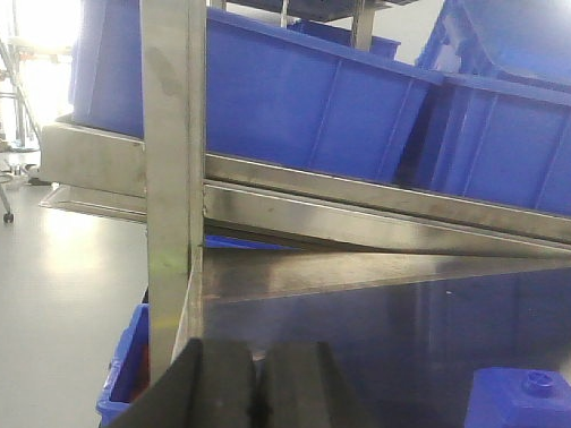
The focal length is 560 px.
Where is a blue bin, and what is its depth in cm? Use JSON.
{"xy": [513, 144], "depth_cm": 70.4}
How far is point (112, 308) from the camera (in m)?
2.118
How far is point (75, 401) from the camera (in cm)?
158.2
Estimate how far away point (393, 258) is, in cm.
65.0
